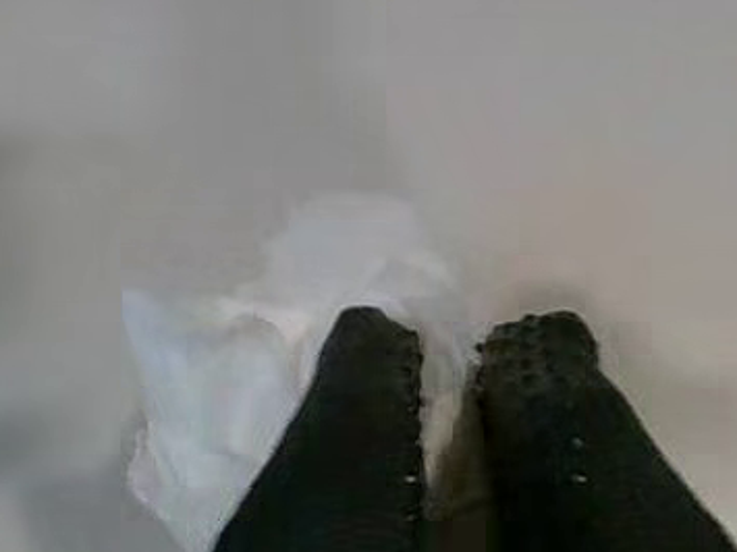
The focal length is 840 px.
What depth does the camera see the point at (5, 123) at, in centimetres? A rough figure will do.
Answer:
The point at (5, 123) sits about 22 cm away.
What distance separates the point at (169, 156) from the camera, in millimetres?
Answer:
Close to 209 mm.
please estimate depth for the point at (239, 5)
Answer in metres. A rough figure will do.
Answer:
Its depth is about 0.23 m.
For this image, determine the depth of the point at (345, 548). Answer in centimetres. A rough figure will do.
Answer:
Close to 6 cm.
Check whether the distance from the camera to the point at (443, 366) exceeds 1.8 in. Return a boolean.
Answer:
true
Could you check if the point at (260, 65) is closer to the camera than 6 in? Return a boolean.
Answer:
false
